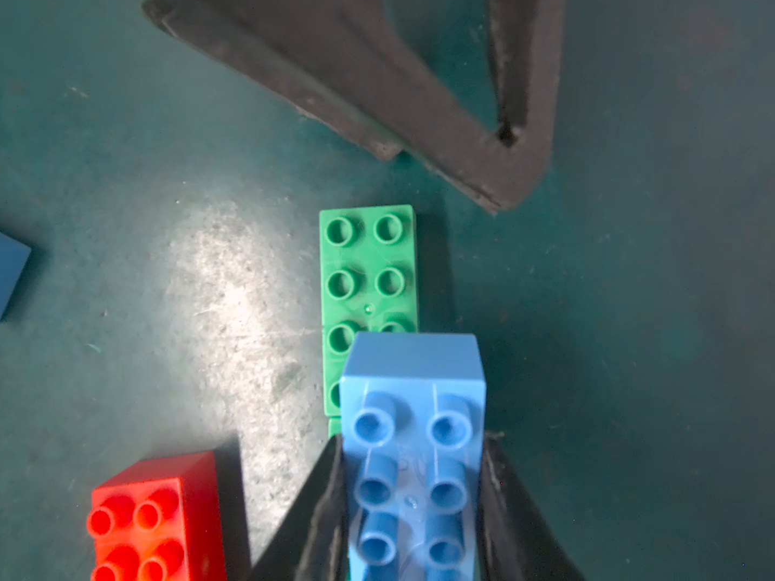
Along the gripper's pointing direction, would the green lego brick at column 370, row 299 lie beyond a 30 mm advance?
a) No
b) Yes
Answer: b
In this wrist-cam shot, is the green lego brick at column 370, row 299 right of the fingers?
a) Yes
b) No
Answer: b
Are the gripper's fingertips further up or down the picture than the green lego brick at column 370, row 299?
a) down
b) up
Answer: a
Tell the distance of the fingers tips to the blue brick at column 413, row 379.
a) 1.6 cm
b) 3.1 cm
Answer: b
